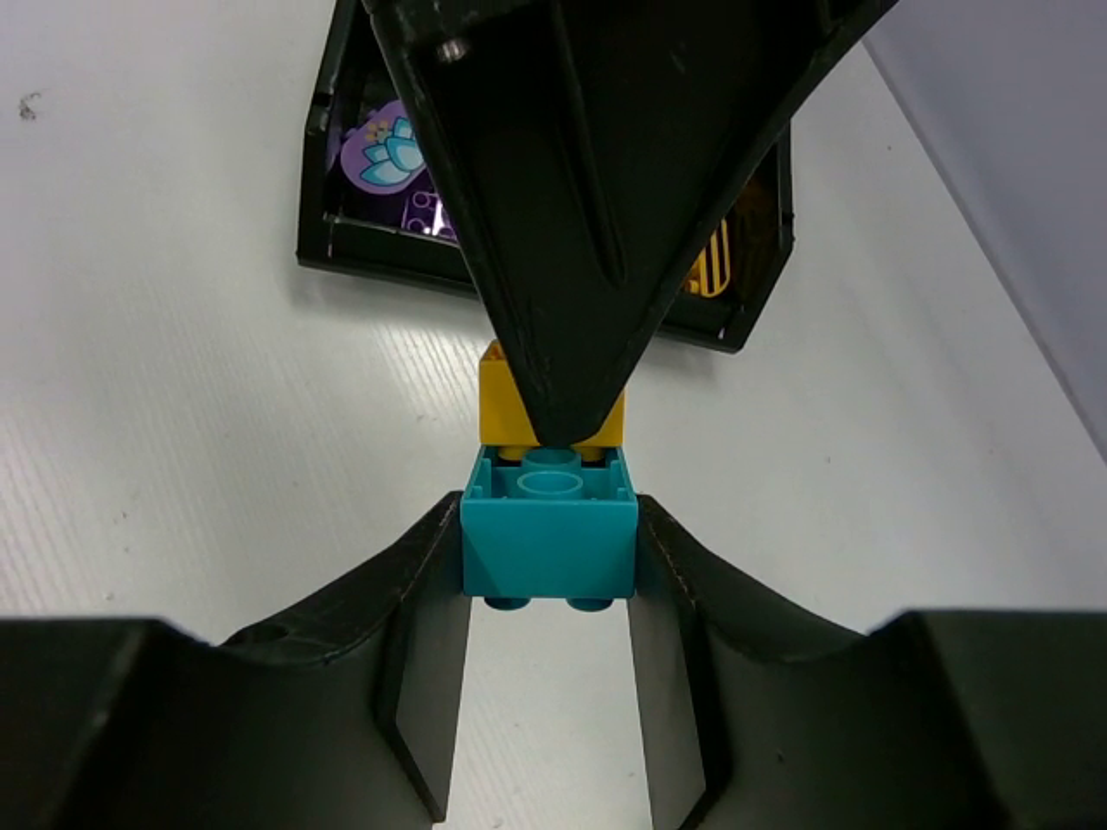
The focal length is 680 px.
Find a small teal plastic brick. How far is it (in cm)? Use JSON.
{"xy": [547, 519], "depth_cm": 12.1}
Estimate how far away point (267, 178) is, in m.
0.364
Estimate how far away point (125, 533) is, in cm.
30.0
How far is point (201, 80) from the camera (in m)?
0.370
